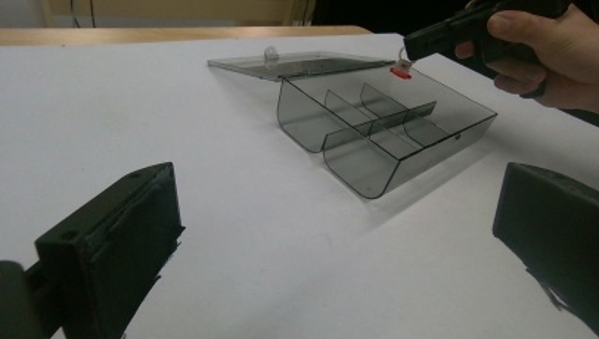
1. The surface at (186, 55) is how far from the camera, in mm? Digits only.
365
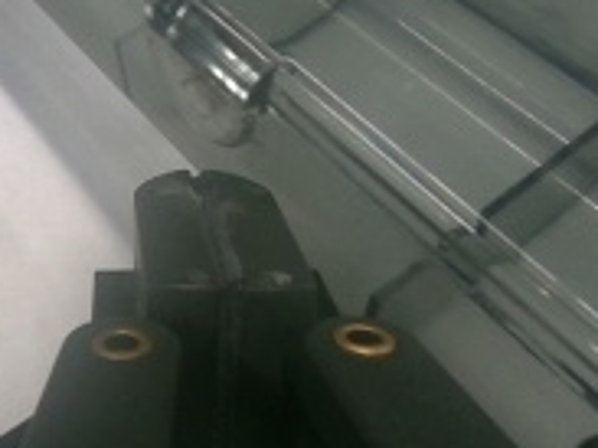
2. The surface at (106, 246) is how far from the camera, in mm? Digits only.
121
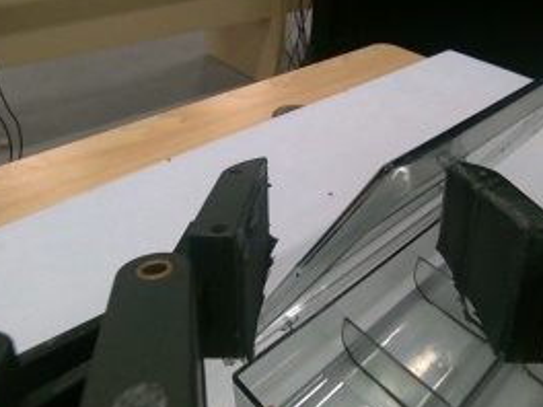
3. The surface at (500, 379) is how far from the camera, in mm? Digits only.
204
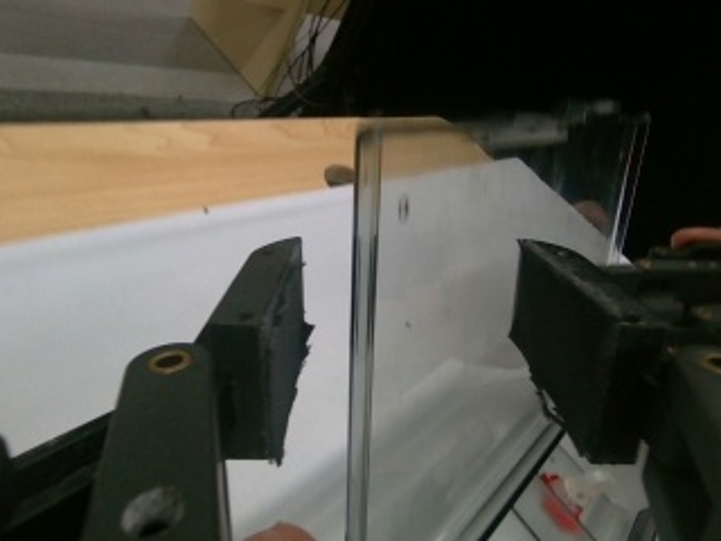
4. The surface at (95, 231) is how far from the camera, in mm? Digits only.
222
